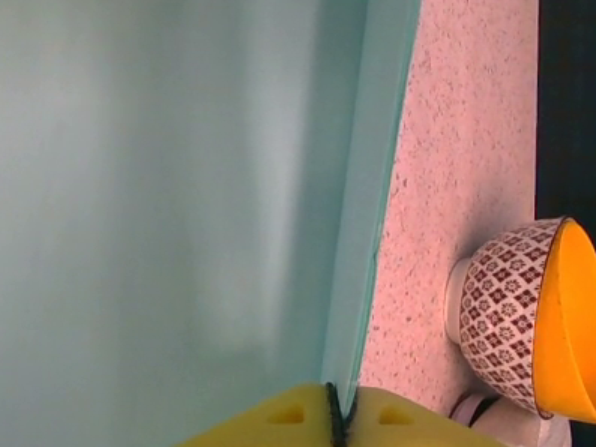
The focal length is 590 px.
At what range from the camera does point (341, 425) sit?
7.6 centimetres

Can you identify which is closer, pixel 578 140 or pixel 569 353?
pixel 569 353

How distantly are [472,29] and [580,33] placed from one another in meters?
0.165

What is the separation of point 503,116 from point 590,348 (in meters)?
0.169

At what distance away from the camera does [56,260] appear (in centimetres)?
13.5

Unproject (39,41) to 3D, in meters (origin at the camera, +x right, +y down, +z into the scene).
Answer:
(-0.055, -0.039, 0.127)

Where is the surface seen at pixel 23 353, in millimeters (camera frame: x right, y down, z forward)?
(-60, 29, 134)

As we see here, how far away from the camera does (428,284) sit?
12.82 inches

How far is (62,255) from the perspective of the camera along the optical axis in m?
0.136

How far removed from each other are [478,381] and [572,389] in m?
0.114

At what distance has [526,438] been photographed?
0.319 metres

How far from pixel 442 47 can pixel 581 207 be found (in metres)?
0.245

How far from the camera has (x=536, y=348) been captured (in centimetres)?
28.7

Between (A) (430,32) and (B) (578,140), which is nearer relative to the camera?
(A) (430,32)

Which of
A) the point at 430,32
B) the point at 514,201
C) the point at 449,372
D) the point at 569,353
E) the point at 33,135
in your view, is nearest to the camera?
the point at 33,135

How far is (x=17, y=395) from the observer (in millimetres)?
135

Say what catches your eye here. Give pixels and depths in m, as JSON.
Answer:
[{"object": "teal panel", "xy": [75, 135], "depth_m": 0.133}, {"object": "bowl", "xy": [548, 323], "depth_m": 0.283}]

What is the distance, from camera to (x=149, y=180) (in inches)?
5.55
